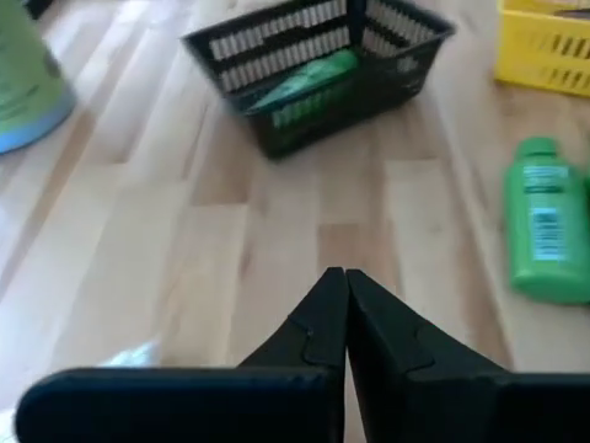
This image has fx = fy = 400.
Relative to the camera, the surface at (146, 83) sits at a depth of 14 in.
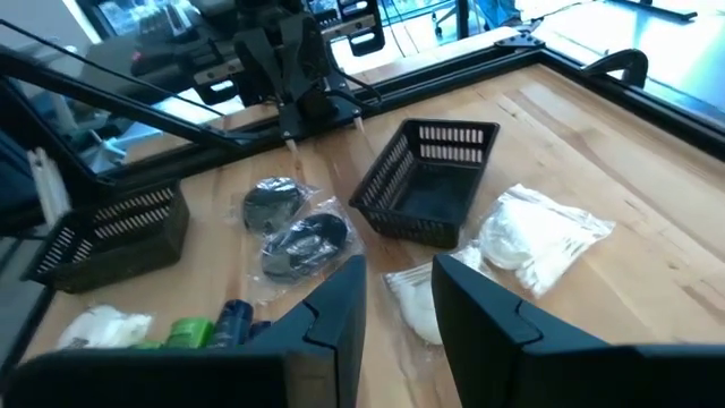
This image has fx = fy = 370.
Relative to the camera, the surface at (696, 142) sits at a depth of 15 in.
